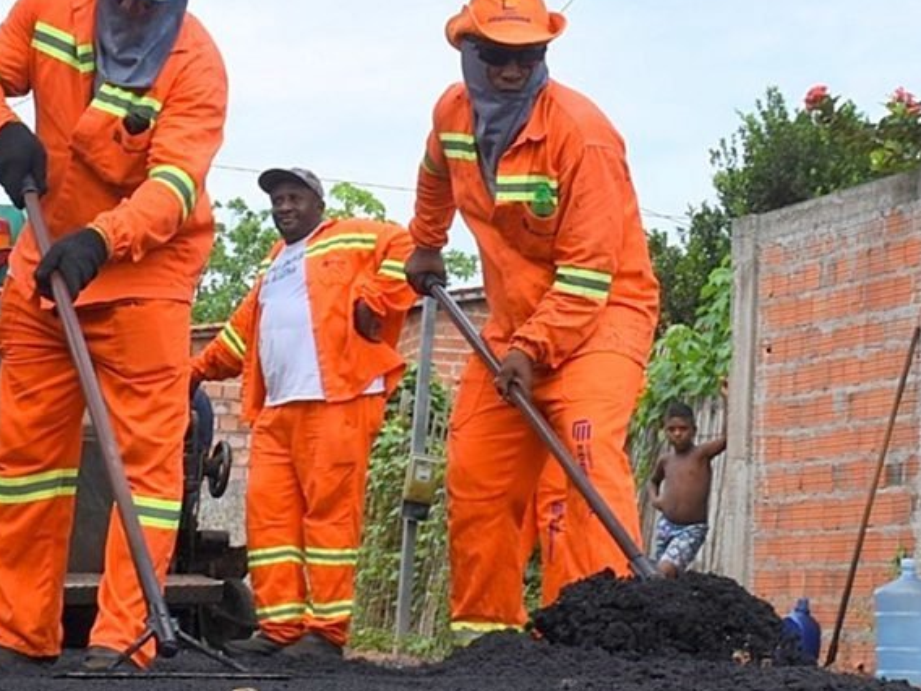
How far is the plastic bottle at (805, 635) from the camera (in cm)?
914.8
